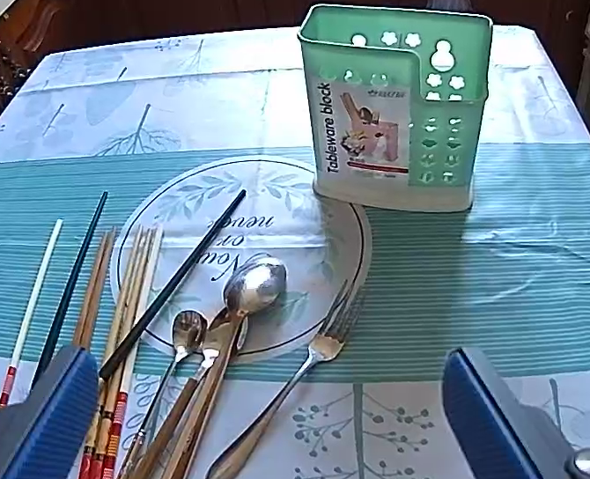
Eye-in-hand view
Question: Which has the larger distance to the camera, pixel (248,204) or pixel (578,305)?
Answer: Pixel (248,204)

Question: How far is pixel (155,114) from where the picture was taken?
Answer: 53.3 cm

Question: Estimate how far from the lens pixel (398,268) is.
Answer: 37.8 cm

